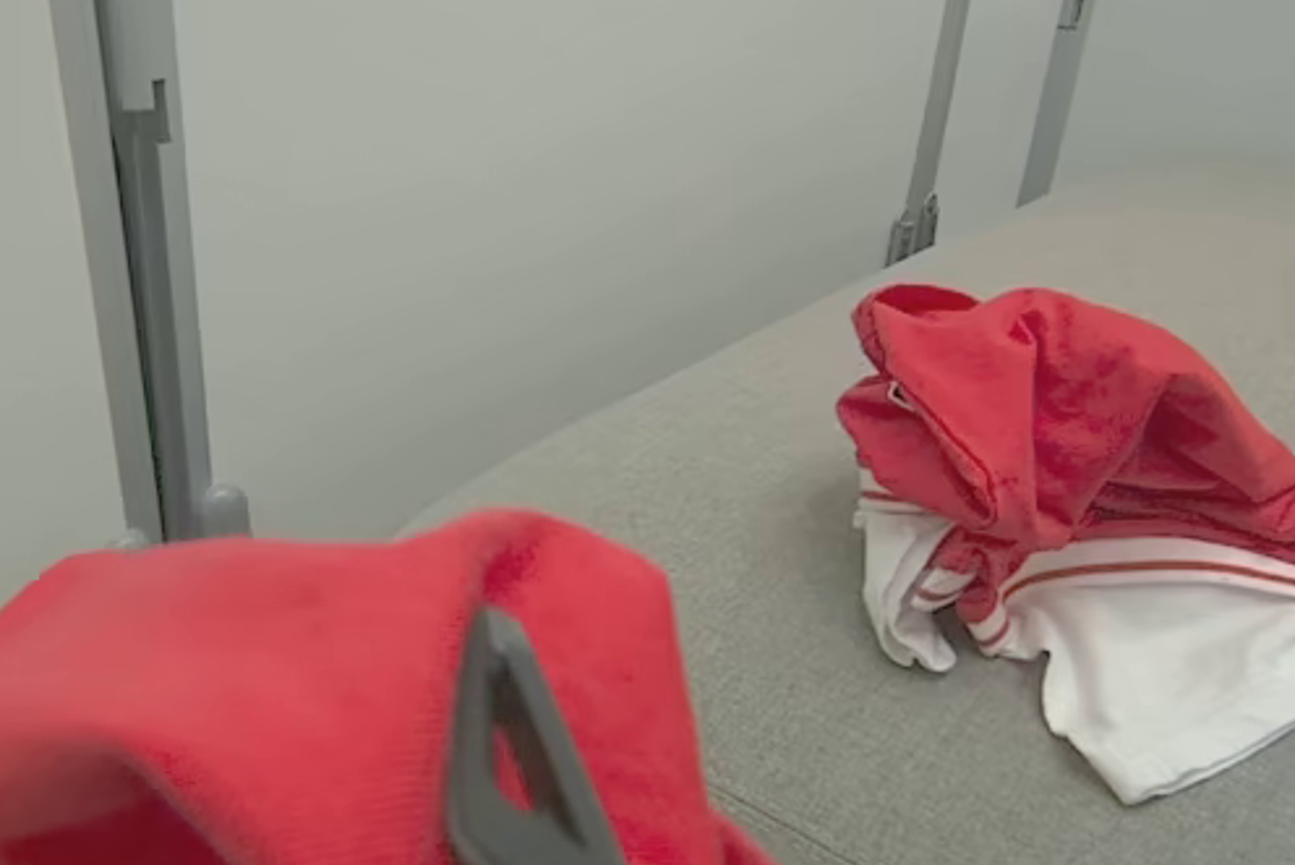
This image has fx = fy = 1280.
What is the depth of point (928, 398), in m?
0.45
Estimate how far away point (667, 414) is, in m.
0.68
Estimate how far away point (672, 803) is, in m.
0.10
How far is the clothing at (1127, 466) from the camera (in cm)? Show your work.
Physical size ≈ 12.3 cm
Edge pixels: (1009, 657), (1197, 353)
Size in pixels = √((1197 - 1009)² + (657 - 353)²) = 357 px
Depth = focal length · physical size / size in pixels = 1280 · 12.3 / 357 = 44.1 cm
